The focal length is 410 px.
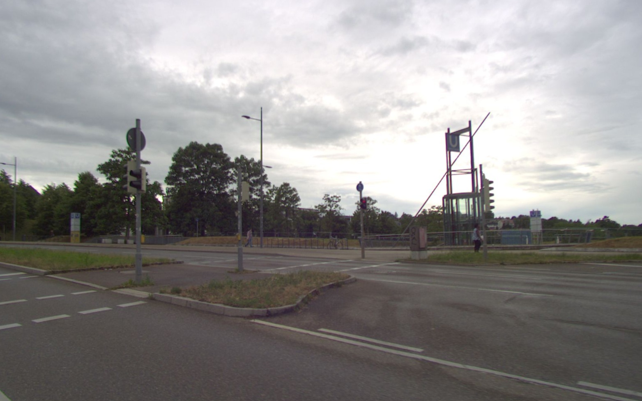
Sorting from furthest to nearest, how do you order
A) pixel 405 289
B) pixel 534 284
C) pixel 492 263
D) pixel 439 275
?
pixel 492 263 > pixel 439 275 > pixel 534 284 > pixel 405 289

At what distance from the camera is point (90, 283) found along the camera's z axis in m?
11.2

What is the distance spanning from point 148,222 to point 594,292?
139 feet

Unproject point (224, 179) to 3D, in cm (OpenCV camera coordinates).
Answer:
(-1378, -294, 5756)

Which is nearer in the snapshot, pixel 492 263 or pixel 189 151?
pixel 492 263

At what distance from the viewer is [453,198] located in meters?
39.1

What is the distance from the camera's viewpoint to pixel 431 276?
13.8 meters

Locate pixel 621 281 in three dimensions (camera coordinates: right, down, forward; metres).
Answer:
(9.11, 2.40, 12.95)

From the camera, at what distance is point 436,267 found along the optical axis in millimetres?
16914

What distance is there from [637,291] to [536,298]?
3.24 meters

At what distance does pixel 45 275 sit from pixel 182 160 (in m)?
45.8

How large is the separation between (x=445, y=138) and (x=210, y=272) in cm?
3105

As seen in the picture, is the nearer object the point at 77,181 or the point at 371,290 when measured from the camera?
the point at 371,290

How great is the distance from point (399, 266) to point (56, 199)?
6324 centimetres

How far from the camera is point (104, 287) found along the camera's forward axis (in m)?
10.5

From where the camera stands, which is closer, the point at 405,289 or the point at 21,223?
the point at 405,289

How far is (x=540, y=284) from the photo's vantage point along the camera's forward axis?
11.7 m

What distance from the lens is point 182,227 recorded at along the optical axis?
54.1 metres

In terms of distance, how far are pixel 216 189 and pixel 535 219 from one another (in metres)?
38.8

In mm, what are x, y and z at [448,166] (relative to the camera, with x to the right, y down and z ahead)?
(12576, -3211, 41550)

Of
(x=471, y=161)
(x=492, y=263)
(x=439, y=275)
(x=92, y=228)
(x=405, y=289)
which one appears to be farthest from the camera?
(x=92, y=228)

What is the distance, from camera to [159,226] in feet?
146

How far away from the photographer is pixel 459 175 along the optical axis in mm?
40448
